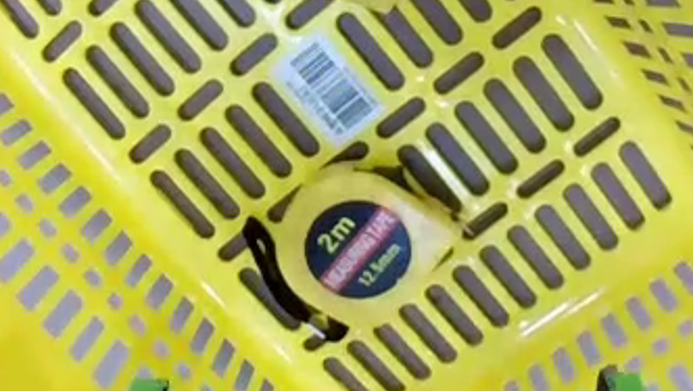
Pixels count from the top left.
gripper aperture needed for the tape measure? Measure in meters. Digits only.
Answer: 0.058
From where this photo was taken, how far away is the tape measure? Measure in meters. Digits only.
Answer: 0.278
